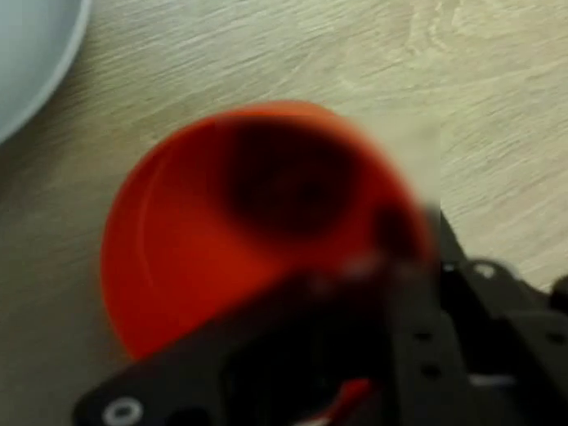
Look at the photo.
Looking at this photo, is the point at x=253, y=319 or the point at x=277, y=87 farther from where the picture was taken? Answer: The point at x=277, y=87.
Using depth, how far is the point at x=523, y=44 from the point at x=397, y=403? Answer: 30 centimeters.
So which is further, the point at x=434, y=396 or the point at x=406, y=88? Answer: The point at x=406, y=88.
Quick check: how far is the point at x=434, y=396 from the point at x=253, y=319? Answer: 4 centimeters.
